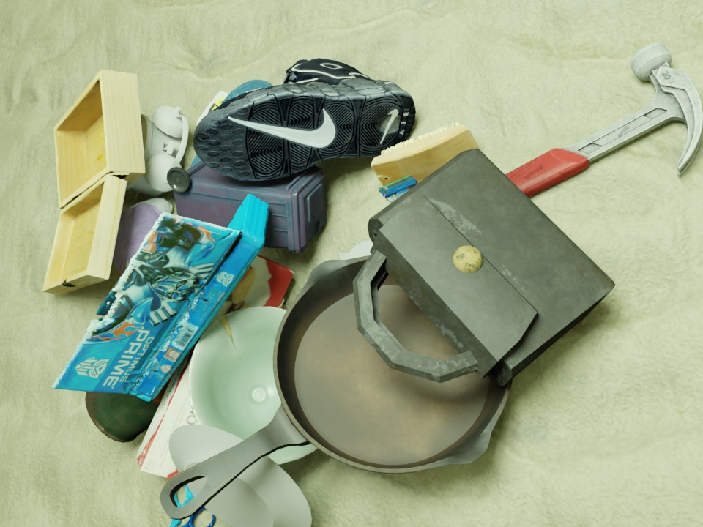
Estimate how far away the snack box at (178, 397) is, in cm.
77.7
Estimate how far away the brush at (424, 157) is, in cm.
74.7
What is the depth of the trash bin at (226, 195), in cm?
77.7
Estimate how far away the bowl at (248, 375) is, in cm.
74.3
